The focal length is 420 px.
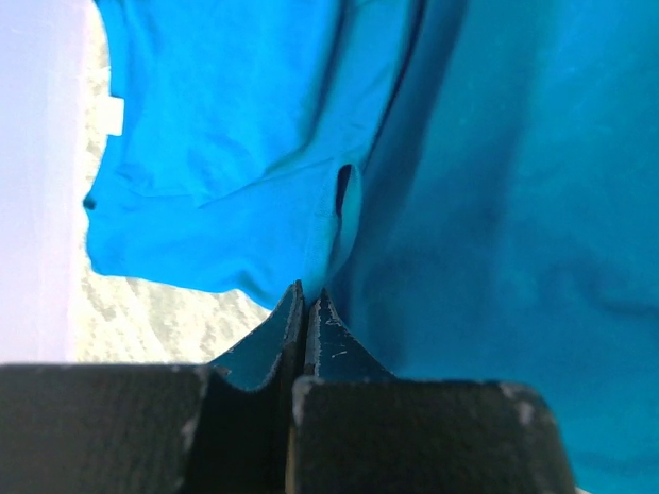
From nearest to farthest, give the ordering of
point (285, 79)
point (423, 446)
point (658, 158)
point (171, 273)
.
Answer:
1. point (423, 446)
2. point (658, 158)
3. point (285, 79)
4. point (171, 273)

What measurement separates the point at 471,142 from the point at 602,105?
46 millimetres

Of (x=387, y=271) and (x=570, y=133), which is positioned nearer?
(x=570, y=133)

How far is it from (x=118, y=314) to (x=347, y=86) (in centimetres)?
26.1

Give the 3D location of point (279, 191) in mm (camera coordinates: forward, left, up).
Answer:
(227, 28, 30)

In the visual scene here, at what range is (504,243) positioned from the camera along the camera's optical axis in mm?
169

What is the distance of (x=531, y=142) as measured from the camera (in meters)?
0.159

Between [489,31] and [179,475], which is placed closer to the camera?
[179,475]

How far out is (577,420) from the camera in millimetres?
157

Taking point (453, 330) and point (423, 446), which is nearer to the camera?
point (423, 446)

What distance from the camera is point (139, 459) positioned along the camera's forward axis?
0.029 meters

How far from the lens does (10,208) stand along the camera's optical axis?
0.309 meters

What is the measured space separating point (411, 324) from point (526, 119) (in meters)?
0.097

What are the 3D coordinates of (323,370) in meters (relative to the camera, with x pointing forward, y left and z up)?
(0.077, 0.001, -0.023)

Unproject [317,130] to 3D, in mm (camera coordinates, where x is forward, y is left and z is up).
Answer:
(211, 6, 59)

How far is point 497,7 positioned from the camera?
15.5 centimetres

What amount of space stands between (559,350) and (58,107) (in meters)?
0.368

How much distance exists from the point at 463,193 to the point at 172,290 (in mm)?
215

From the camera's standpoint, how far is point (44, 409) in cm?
3.2

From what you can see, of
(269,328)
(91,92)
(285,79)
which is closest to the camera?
(269,328)

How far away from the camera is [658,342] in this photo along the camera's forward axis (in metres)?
0.143

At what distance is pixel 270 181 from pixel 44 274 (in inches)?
9.60

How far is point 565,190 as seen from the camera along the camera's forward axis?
0.515 feet
